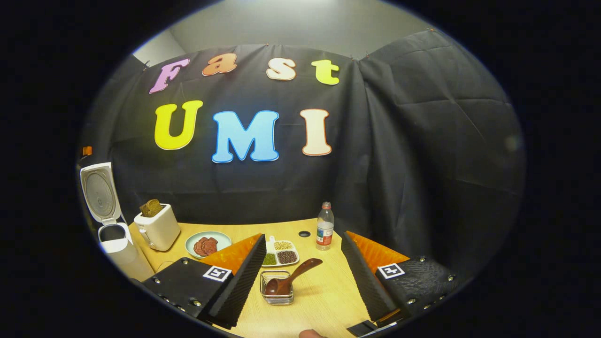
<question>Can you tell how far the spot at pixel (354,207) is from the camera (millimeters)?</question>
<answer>Maybe 833 millimeters.</answer>
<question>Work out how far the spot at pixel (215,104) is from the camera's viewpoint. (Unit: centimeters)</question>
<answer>Approximately 65.5 centimeters.</answer>
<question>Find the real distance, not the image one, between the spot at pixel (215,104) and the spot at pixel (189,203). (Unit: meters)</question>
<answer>Approximately 0.631 meters.</answer>
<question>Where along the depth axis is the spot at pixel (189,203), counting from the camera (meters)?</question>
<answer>About 0.646 meters from the camera.</answer>
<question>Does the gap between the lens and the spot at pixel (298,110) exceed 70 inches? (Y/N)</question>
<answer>N</answer>
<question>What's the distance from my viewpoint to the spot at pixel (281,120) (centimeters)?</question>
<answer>The camera is 77.2 centimeters from the spot at pixel (281,120).</answer>
